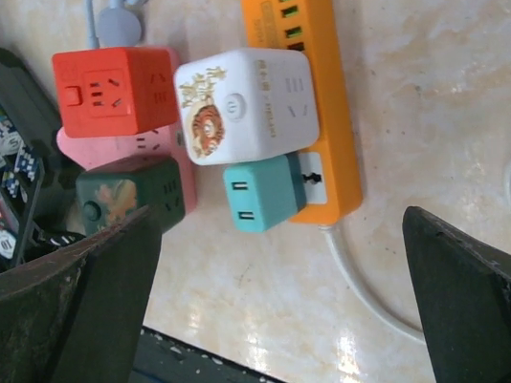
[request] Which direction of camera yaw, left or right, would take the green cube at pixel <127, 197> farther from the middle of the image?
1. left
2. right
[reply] 2.
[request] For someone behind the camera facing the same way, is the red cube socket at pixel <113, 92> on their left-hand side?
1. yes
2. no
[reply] 1.
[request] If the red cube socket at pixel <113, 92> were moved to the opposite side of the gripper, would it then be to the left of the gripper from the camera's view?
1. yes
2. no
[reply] 2.
